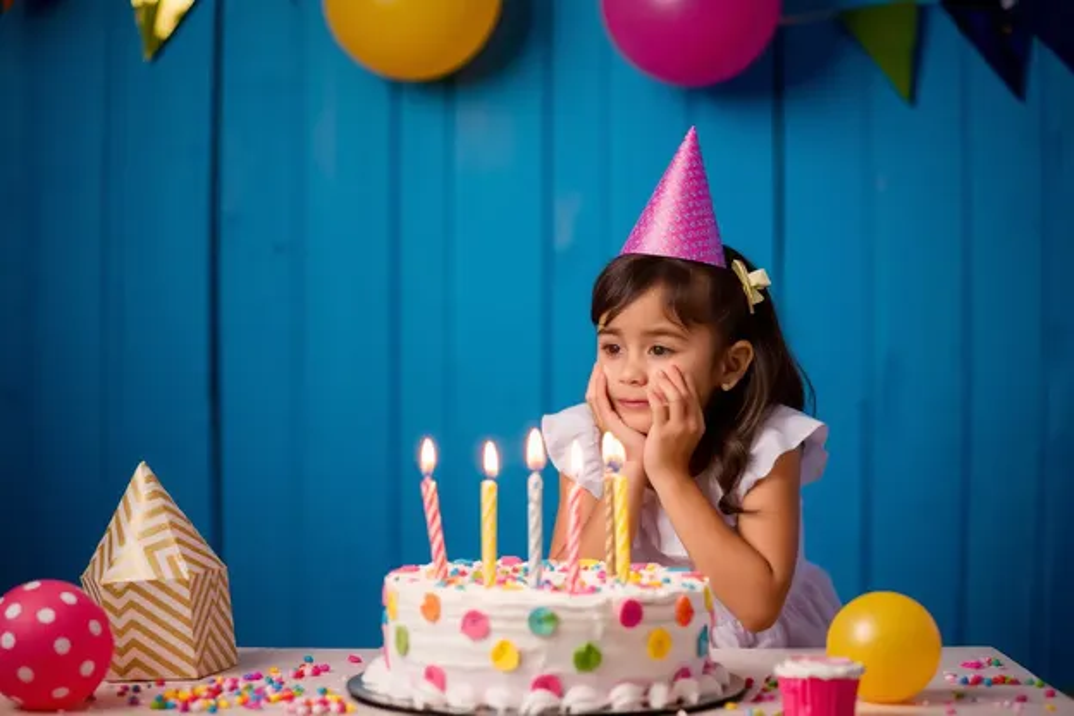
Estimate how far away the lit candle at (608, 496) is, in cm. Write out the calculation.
Edge pixels: (612, 434), (612, 577)
Real span ≈ 10.2 cm
Apparent span = 577 - 434 = 143 px
Focal length ≈ 2500 px
Distance from the camera = focal length * real span / apparent span = 2500 * 10.2 / 143 = 178.3 cm
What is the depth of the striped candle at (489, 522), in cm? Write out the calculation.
Edge pixels: (491, 440), (486, 585)
Real span ≈ 10.3 cm
Apparent span = sqrt((491 - 486)^2 + (585 - 440)^2) = 145 px
Distance from the camera = focal length * real span / apparent span = 2500 * 10.3 / 145 = 177.6 cm
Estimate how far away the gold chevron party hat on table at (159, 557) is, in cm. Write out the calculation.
Edge pixels: (138, 464), (200, 678)
Real span ≈ 16.6 cm
Apparent span = sqrt((200 - 138)^2 + (678 - 464)^2) = 223 px
Distance from the camera = focal length * real span / apparent span = 2500 * 16.6 / 223 = 186.1 cm
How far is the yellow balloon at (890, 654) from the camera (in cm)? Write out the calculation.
Edge pixels: (825, 647), (942, 647)
Real span ≈ 8.2 cm
Apparent span = 942 - 825 = 117 px
Distance from the camera = focal length * real span / apparent span = 2500 * 8.2 / 117 = 175.2 cm
